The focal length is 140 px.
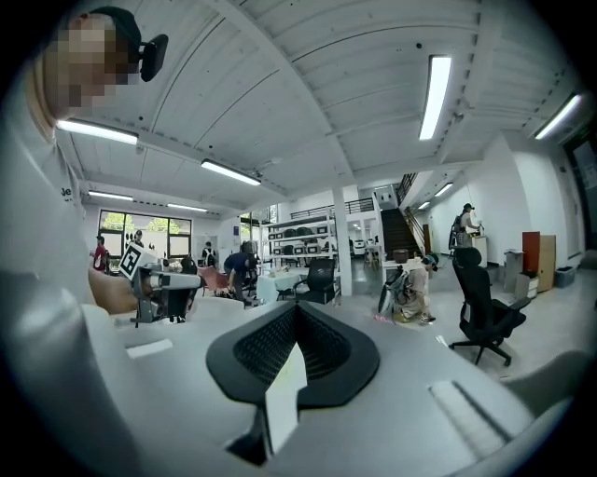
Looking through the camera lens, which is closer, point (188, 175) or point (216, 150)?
point (216, 150)

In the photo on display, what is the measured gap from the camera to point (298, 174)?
3238 millimetres

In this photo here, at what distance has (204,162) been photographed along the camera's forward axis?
177.5cm

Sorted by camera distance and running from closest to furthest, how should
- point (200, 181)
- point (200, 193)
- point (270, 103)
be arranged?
point (270, 103), point (200, 181), point (200, 193)

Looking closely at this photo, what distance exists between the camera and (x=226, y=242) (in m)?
5.09

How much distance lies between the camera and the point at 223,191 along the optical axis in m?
3.67

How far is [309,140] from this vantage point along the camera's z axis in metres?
2.07

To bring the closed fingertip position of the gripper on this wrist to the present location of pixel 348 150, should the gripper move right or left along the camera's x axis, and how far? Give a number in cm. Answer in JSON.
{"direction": "right", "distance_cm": 93.0}

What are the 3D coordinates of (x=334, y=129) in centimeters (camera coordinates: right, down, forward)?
(53.0, -157.1, 182.5)

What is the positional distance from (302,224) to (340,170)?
1623 mm

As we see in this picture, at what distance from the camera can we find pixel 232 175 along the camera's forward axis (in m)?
2.27

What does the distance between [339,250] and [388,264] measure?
1.13 m

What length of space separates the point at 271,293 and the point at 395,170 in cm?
365.9

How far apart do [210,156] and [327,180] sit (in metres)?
2.70

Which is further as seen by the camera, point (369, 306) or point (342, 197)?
point (342, 197)

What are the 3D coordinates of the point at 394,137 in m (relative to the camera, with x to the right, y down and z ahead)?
(1.634, -1.645, 1.888)

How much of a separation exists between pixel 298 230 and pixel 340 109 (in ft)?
8.51

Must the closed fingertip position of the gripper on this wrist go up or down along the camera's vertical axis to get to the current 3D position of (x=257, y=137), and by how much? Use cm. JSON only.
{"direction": "up", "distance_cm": 153.9}

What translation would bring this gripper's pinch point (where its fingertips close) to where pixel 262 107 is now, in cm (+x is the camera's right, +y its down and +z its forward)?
(-45.0, -160.7, 127.4)

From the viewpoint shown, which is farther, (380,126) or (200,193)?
(200,193)

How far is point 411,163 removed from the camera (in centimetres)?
244.2

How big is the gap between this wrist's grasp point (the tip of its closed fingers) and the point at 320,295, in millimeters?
2111

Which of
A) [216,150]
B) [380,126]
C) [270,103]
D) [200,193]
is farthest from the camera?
[200,193]

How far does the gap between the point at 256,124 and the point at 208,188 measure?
8.407 feet

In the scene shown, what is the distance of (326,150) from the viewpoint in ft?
7.74

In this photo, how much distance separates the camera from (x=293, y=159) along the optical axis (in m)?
2.62

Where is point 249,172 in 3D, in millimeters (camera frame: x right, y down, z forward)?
(-1115, -1338, 2923)
